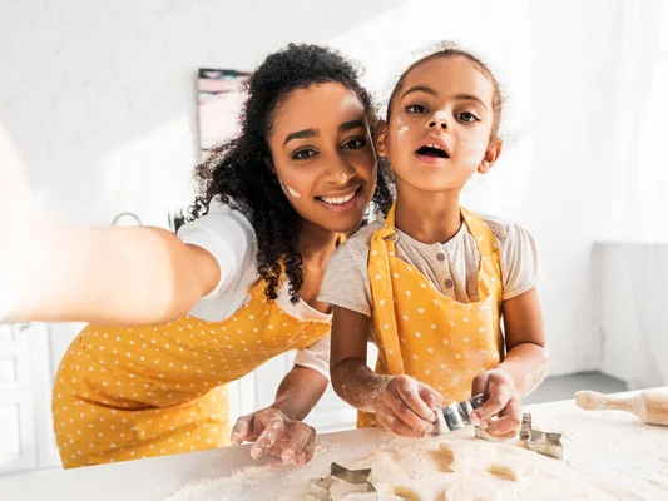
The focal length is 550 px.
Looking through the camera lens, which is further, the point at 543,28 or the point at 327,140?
the point at 543,28

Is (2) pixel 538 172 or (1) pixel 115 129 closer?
(1) pixel 115 129

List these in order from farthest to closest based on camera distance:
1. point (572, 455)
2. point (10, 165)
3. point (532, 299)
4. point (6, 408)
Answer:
point (6, 408) → point (532, 299) → point (572, 455) → point (10, 165)

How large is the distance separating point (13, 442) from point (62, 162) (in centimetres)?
117

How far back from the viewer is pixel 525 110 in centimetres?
329

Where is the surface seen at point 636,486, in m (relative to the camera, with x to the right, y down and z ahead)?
(0.31, 0.24, 0.57)

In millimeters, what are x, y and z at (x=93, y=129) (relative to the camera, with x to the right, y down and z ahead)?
(-1066, -536, 2420)

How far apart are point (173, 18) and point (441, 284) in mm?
2244

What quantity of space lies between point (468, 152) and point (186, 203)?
2010 mm

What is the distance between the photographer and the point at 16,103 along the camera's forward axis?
231cm

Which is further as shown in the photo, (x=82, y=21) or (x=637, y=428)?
(x=82, y=21)

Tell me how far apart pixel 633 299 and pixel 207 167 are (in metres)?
2.82

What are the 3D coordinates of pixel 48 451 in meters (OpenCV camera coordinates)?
(-1.13, 0.80, 2.16)

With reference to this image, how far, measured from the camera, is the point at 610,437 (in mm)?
684

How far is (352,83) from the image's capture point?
3.02 feet

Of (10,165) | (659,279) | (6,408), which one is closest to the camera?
(10,165)

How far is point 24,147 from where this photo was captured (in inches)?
91.8

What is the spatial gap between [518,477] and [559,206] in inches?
121

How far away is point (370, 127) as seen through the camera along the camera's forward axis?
886 millimetres

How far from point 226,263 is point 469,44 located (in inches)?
113

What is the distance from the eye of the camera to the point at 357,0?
2.85 meters

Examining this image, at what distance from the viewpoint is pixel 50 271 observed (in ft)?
0.98

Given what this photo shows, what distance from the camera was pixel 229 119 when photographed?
8.51ft
